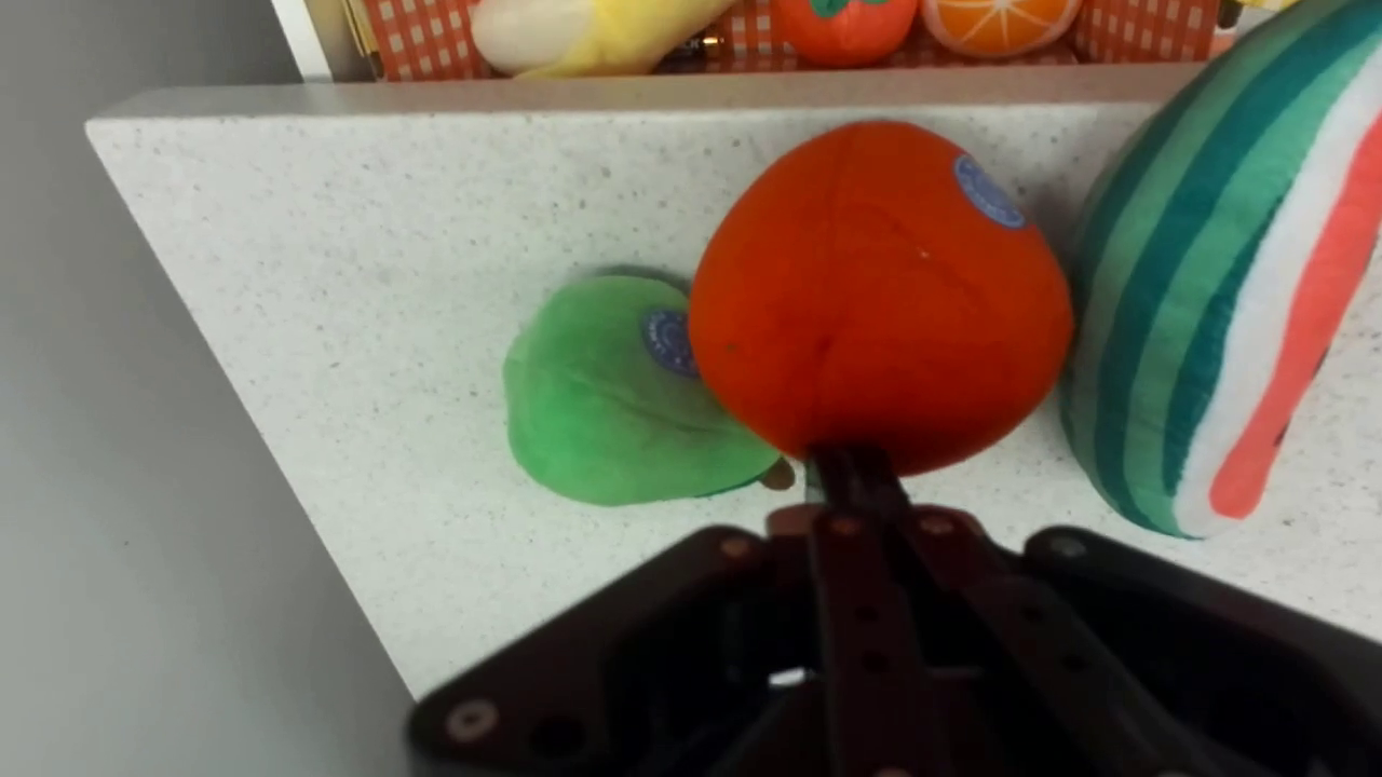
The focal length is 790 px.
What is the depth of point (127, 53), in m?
0.34
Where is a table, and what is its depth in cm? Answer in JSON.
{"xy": [377, 228], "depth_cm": 24.8}
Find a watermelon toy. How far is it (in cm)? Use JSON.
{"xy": [1197, 291], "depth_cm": 15.3}
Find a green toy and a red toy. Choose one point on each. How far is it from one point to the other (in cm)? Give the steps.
Green toy: at (617, 409), depth ≈ 19.9 cm
Red toy: at (885, 291), depth ≈ 14.8 cm
Offset across the image ≈ 6.0 cm
Depth offset = 19.9 - 14.8 = 5.1 cm
Total distance = √(offset across the image² + depth offset²) = √(6.0² + 5.1²) = 7.9 cm
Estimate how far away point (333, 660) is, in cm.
50.1
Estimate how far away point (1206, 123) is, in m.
0.15
